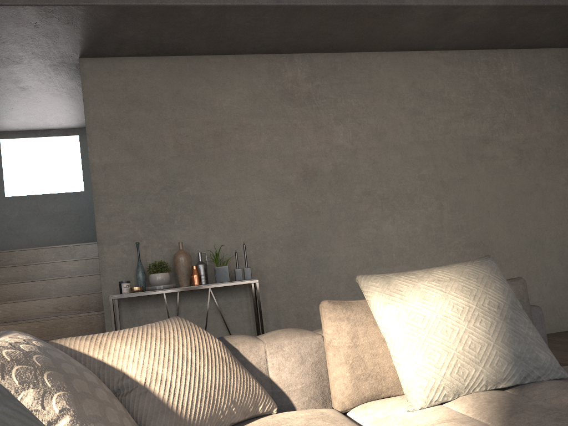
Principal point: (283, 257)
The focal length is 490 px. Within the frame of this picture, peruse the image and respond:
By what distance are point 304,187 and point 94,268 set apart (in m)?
2.28

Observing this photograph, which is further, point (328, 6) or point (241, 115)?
point (241, 115)

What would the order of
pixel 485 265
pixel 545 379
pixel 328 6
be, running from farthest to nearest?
pixel 328 6 → pixel 485 265 → pixel 545 379

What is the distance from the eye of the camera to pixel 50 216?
5391 millimetres

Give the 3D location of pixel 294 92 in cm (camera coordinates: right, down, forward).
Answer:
(9, -145, 428)

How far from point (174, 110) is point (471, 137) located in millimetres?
2718

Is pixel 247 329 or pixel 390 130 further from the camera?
pixel 390 130

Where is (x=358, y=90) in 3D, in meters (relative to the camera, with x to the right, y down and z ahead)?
(0.67, -1.50, 4.41)

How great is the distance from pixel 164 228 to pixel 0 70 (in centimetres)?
186

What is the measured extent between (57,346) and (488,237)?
4136 mm

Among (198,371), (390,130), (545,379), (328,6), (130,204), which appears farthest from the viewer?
(390,130)

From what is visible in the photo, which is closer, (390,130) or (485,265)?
(485,265)

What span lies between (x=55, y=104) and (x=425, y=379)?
4662 millimetres

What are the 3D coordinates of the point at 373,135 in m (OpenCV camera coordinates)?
(0.81, -1.10, 4.40)

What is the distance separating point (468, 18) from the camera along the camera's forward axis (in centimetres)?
404

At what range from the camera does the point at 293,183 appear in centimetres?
422

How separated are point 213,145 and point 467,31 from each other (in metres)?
2.43

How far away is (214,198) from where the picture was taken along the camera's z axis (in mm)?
4081

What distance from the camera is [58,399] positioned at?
89 cm

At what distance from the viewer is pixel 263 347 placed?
1.65 meters

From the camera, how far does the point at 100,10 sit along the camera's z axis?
11.0 ft

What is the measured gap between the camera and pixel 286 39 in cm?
405

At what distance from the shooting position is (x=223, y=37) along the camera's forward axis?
12.8 ft
